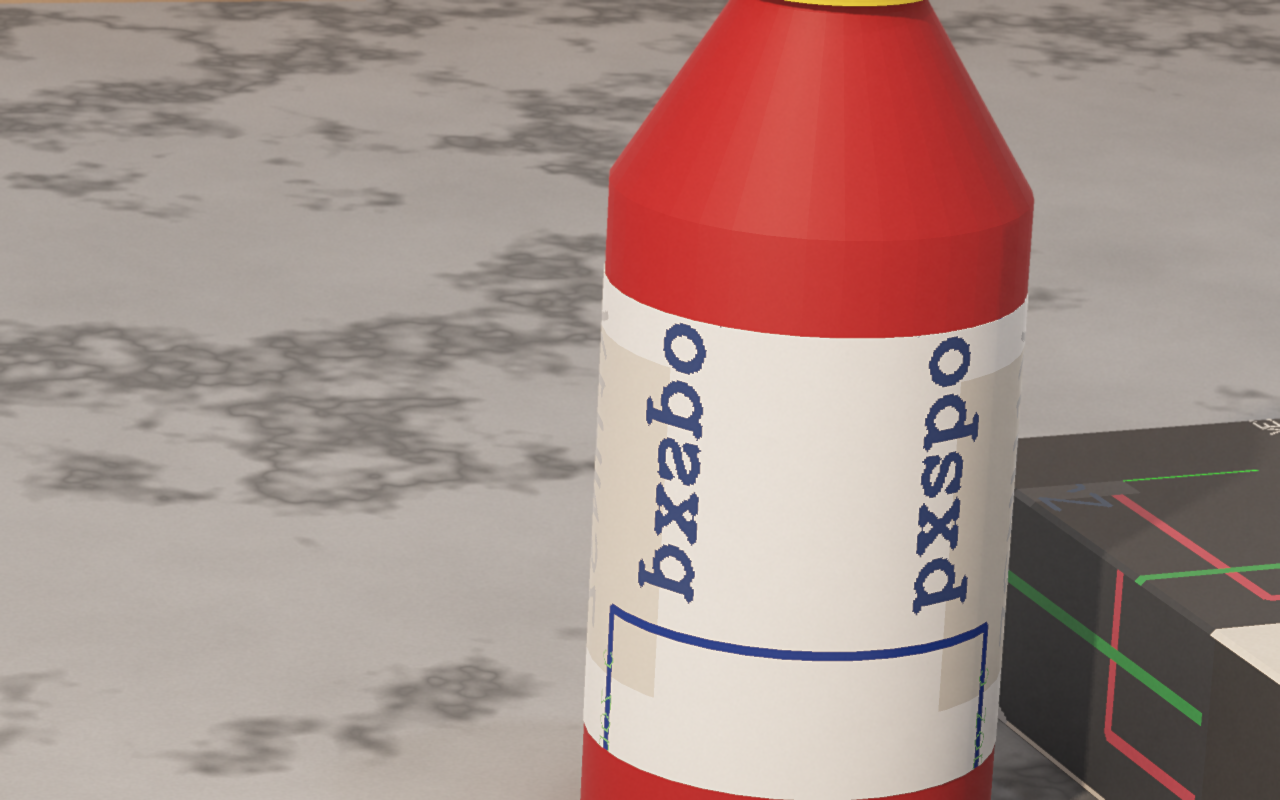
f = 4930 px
Which is more close to camera, the point at <285, 438> or the point at <957, 644>? point at <957, 644>
What distance is the point at <1185, 473> from the camera at in inches? 29.8
What's the distance from my viewpoint to the point at <825, 727> in inches? 26.7
At what distance from the camera does the point at <913, 372> appear in inches? 26.2
If you stretched a string from the point at <1267, 607> straight to the point at <825, 727>, how long would it be in inches? 2.7
